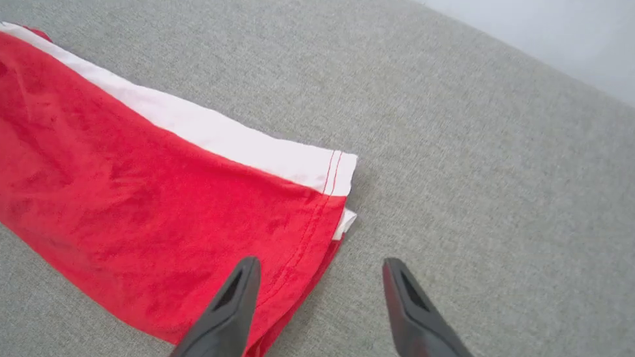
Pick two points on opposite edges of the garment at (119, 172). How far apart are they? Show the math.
Real span ≈ 14.9 cm
Edges: (75, 285), (152, 90)
Span in the image = √((152 - 75)² + (285 - 90)²) = 210 px
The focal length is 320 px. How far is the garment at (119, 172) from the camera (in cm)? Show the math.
Depth = focal length · real span / span in the image = 320 · 14.9 / 210 = 22.7 cm
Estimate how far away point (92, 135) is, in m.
0.229
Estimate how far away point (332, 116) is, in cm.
25.4
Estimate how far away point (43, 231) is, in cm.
20.8
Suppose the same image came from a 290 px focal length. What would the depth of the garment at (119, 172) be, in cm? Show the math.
Depth = focal length · real span / span in the image = 290 · 14.9 / 210 = 20.6 cm
